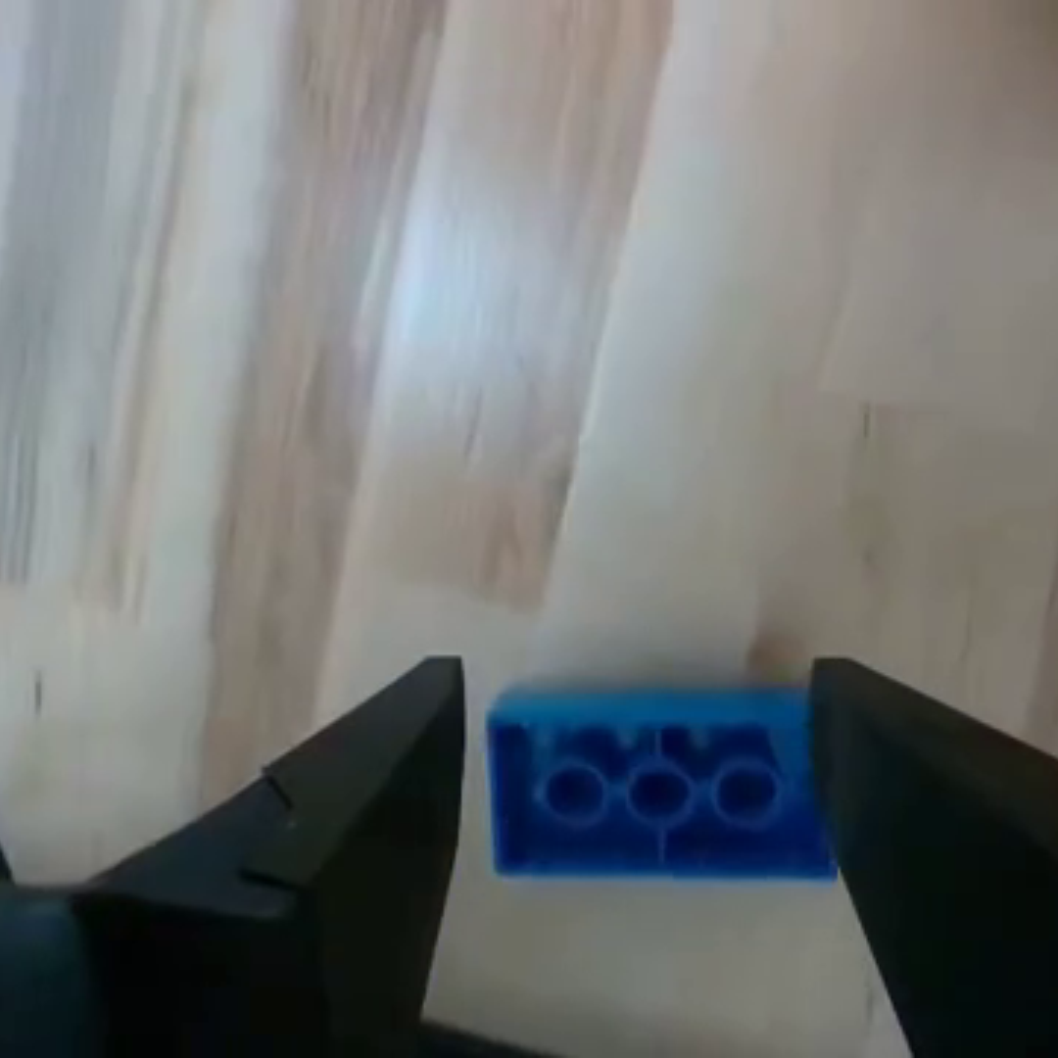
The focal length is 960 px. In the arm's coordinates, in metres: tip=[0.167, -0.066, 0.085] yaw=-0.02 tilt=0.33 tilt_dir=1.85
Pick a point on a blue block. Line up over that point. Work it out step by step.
Blue block: at (653, 792)
Going straight down, the gripper lands at: (634, 618)
Error right in the picture ≈ 0.005 m
Error up in the picture ≈ -0.032 m
Picture right, in the arm's axes = (cos(yaw), sin(yaw)) = (cos(-0.02), sin(-0.02)) = (1.000, -0.020)
Picture up, in the arm's axes = (-sin(yaw), cos(yaw)) = (0.020, 1.000)
Move = error right × picture right + error up × picture up = 0.005 × (1.000, -0.020) + (-0.032) × (0.020, 1.000) = (0.004, -0.032) m
New position = tip + move = (0.167, -0.066) + (0.004, -0.032) = (0.171, -0.098) m
Length of the move = √(0.004² + (-0.032)²) = 0.032 m
Lined up already (within 0.02 m)? 0.032 ≥ 0.02, so no
